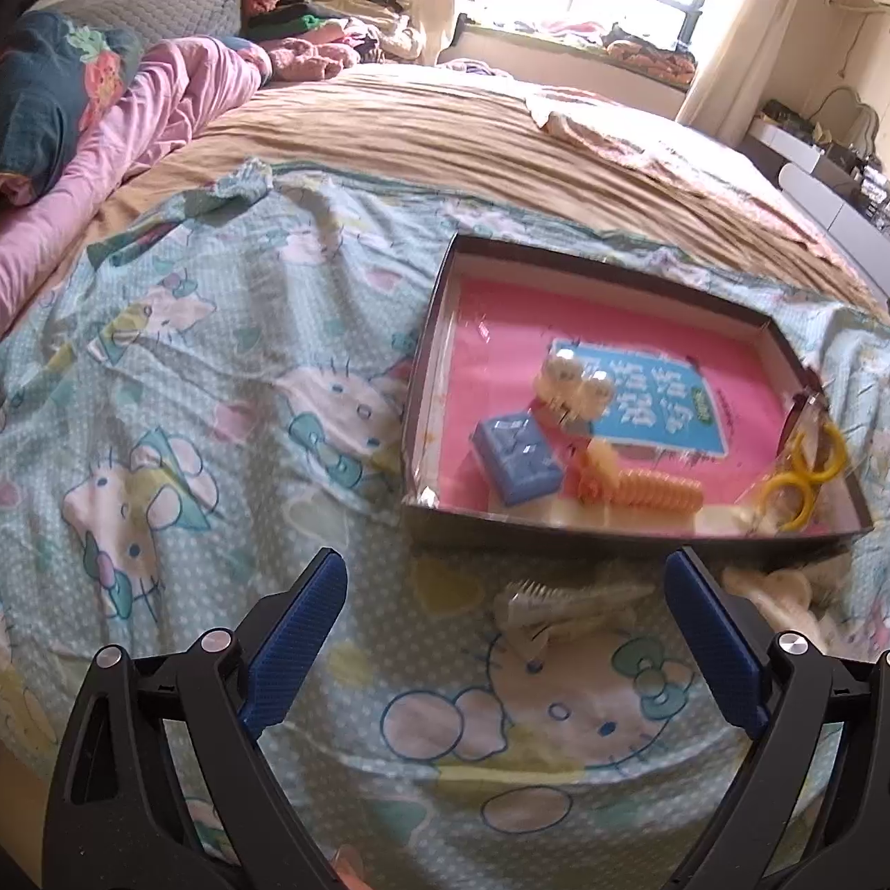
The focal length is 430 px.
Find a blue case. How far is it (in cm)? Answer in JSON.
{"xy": [516, 457], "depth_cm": 19.7}
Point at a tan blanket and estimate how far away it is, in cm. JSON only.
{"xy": [469, 138], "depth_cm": 56.2}
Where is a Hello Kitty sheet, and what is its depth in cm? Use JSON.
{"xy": [191, 416], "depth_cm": 19.9}
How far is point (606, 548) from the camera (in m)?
0.181
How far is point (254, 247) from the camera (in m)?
0.304
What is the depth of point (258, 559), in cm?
16.3
